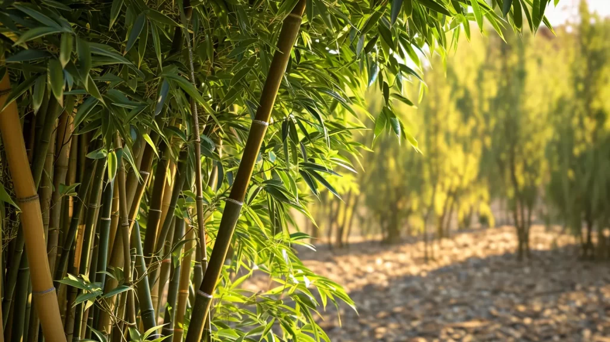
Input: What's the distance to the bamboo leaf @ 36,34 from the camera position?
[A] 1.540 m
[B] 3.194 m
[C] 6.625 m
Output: A
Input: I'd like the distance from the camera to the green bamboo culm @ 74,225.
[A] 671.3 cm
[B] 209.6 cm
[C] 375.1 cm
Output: B
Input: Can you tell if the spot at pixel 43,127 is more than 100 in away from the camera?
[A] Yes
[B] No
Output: B
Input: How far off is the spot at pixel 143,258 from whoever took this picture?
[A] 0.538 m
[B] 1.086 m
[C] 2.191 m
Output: C
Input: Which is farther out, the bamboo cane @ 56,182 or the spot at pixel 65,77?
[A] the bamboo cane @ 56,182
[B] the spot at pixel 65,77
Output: A
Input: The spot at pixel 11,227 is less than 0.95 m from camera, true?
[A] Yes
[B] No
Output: B
